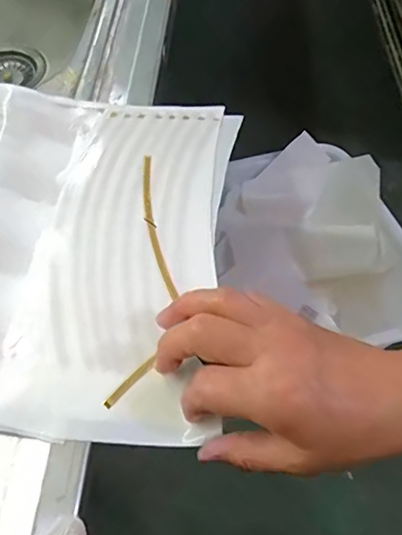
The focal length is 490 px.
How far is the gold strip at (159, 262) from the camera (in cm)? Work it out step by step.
Edges: (151, 158), (110, 408)
Physical size ≈ 17.9 cm
Size in the image = sqrt((151 - 110)^2 + (408 - 158)^2) = 253 px
Depth = focal length * physical size / size in the image = 490 * 17.9 / 253 = 34.7 cm
